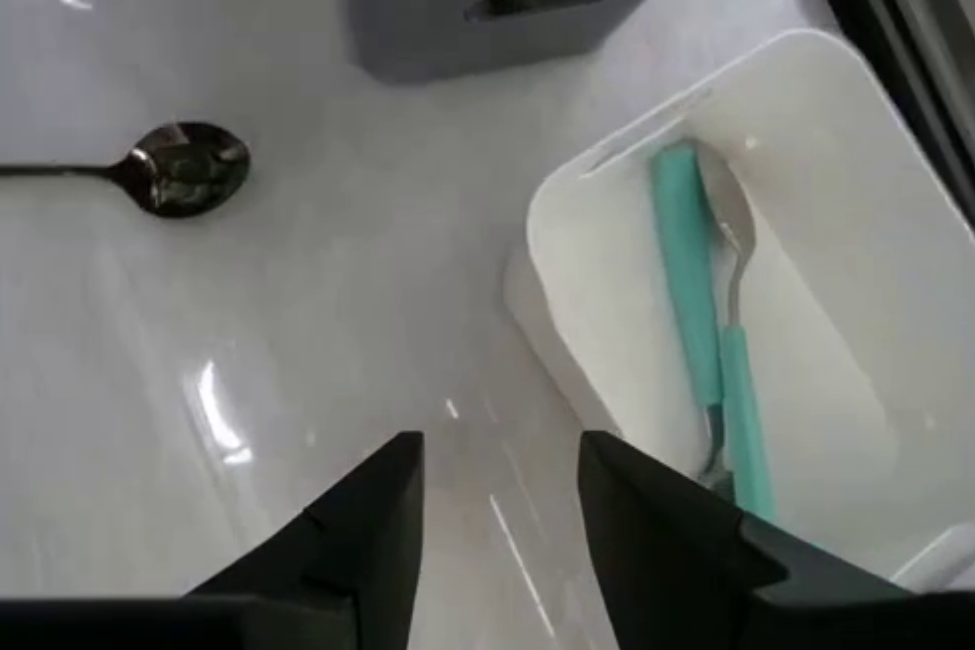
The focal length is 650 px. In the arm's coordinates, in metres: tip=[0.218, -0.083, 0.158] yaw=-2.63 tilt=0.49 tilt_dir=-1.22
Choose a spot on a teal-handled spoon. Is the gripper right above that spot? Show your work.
Teal-handled spoon: at (700, 300)
Spot straight below the gripper: (447, 448)
Error right in the image ≈ 0.106 m
Error up in the image ≈ 0.062 m
Image right, in the arm's axes = (cos(yaw), sin(yaw)) = (cos(-2.63), sin(-2.63)) = (-0.872, -0.490)
Image up, in the arm's axes = (-sin(yaw), cos(yaw)) = (0.490, -0.872)
Move = error right × image right + error up × image up = 0.106 × (-0.872, -0.490) + 0.062 × (0.490, -0.872) = (-0.062, -0.106) m
New position = tip + move = (0.218, -0.083) + (-0.062, -0.106) = (0.156, -0.189) m
Length of the move = √((-0.062)² + (-0.106)²) = 0.123 m
Lined up (within 0.02 m)? 0.123 ≥ 0.02, so no
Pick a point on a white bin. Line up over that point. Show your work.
White bin: at (818, 341)
Spot straight below the gripper: (447, 448)
Error right in the image ≈ 0.170 m
Error up in the image ≈ 0.047 m
Image right, in the arm's axes = (cos(yaw), sin(yaw)) = (cos(-2.63), sin(-2.63)) = (-0.872, -0.490)
Image up, in the arm's axes = (-sin(yaw), cos(yaw)) = (0.490, -0.872)
Move = error right × image right + error up × image up = 0.170 × (-0.872, -0.490) + 0.047 × (0.490, -0.872) = (-0.125, -0.124) m
New position = tip + move = (0.218, -0.083) + (-0.125, -0.124) = (0.093, -0.207) m
Length of the move = √((-0.125)² + (-0.124)²) = 0.176 m
Lined up already (within 0.02 m)? 0.176 ≥ 0.02, so no
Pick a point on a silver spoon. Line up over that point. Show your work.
Silver spoon: at (742, 238)
Spot straight below the gripper: (447, 448)
Error right in the image ≈ 0.122 m
Error up in the image ≈ 0.087 m
Image right, in the arm's axes = (cos(yaw), sin(yaw)) = (cos(-2.63), sin(-2.63)) = (-0.872, -0.490)
Image up, in the arm's axes = (-sin(yaw), cos(yaw)) = (0.490, -0.872)
Move = error right × image right + error up × image up = 0.122 × (-0.872, -0.490) + 0.087 × (0.490, -0.872) = (-0.064, -0.136) m
New position = tip + move = (0.218, -0.083) + (-0.064, -0.136) = (0.154, -0.219) m
Length of the move = √((-0.064)² + (-0.136)²) = 0.150 m
Lined up already (within 0.02 m)? 0.150 ≥ 0.02, so no
